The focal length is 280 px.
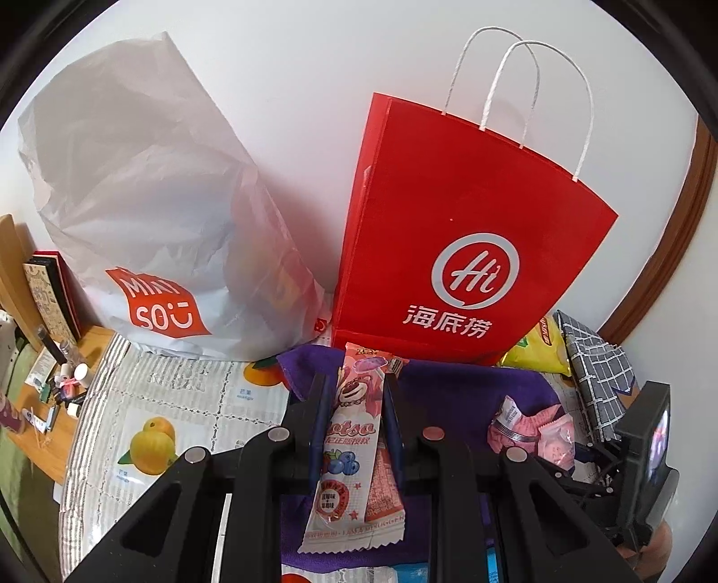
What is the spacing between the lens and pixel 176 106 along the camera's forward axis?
9.7 centimetres

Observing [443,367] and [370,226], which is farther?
[443,367]

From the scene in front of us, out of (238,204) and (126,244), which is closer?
(126,244)

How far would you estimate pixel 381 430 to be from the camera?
0.10m

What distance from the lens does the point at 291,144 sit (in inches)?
9.93

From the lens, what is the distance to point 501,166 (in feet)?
0.49

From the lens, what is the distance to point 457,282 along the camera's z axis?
23.2 cm

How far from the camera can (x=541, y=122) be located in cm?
21.7

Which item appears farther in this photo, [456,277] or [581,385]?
[581,385]

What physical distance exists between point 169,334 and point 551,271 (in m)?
0.36

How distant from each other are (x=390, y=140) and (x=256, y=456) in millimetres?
175

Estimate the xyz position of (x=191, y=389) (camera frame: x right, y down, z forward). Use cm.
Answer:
(-17.3, 8.3, 24.9)

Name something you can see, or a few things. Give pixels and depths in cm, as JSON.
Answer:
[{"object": "long pink snack packet", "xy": [352, 453], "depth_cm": 8.7}]

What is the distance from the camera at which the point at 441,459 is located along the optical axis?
6.3 centimetres

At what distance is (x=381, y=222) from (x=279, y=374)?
192mm

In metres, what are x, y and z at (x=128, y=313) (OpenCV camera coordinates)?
(-0.217, 0.002, 0.199)

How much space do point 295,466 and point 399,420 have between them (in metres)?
0.04

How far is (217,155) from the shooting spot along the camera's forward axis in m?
0.14
